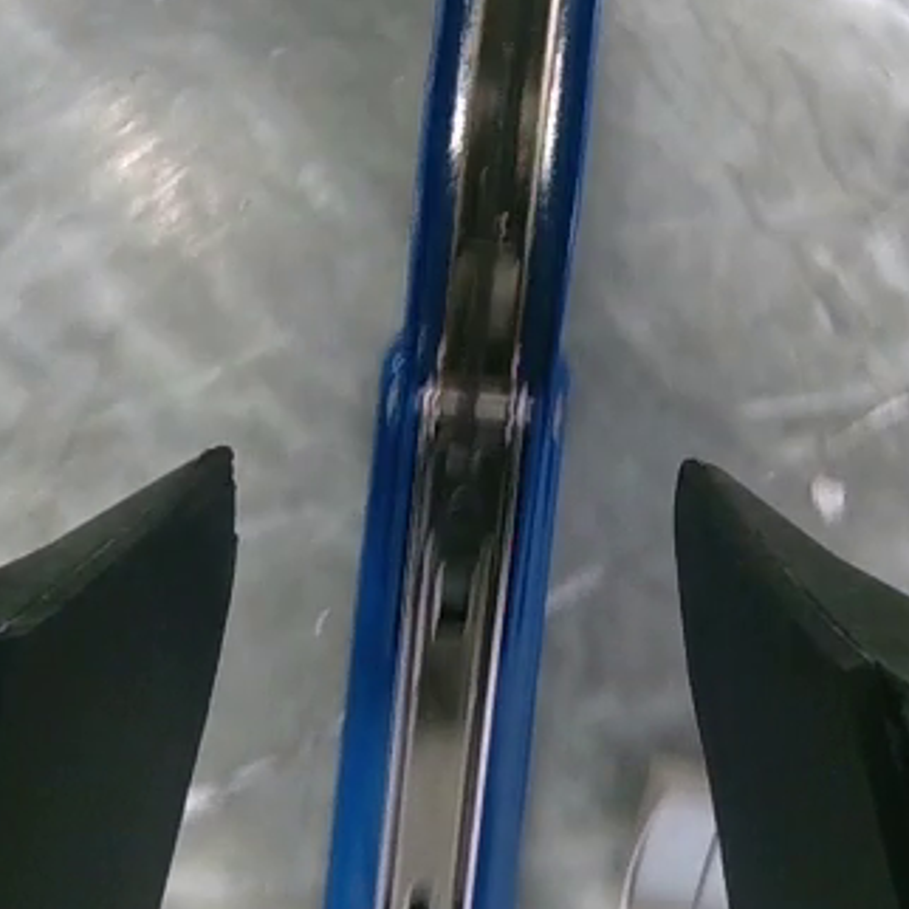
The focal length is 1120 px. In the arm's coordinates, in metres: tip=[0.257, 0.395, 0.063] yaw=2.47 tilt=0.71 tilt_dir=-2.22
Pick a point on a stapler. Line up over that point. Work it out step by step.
Stapler: at (484, 388)
Where the gripper would land: (464, 427)
Error right in the picture ≈ 0.004 m
Error up in the picture ≈ 0.007 m
Picture right, in the arm's axes = (cos(yaw), sin(yaw)) = (cos(2.47), sin(2.47)) = (-0.783, 0.622)
Picture up, in the arm's axes = (-sin(yaw), cos(yaw)) = (-0.622, -0.783)
Move = error right × picture right + error up × picture up = 0.004 × (-0.783, 0.622) + 0.007 × (-0.622, -0.783) = (-0.007, -0.003) m
Target = tip + move = (0.257, 0.395) + (-0.007, -0.003) = (0.250, 0.392) m
Distance to move = √((-0.007)² + (-0.003)²) = 0.008 m
Lined up before the move (within 0.02 m)? 0.008 < 0.02, so yes
